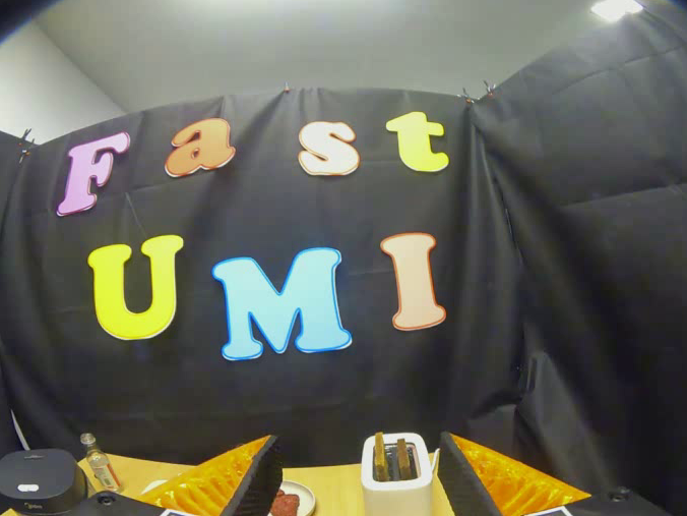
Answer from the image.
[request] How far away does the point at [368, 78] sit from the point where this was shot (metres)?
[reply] 1.21 m.
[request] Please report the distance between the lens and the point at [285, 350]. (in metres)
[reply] 0.84 m.
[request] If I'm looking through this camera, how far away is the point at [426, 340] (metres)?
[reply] 0.92 m.
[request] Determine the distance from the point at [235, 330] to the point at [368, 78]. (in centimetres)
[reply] 123 cm.
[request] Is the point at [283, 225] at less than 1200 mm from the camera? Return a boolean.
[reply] True
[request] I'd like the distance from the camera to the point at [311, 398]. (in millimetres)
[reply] 818 mm.
